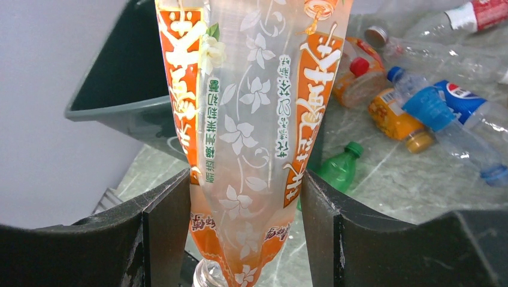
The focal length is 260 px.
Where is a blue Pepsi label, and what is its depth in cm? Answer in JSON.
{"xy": [464, 101], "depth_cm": 39.7}
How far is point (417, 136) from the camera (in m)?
0.427
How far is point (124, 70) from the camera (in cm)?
45.0
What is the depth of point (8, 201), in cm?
65.1
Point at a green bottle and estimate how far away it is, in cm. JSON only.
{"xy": [337, 170], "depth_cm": 45.1}
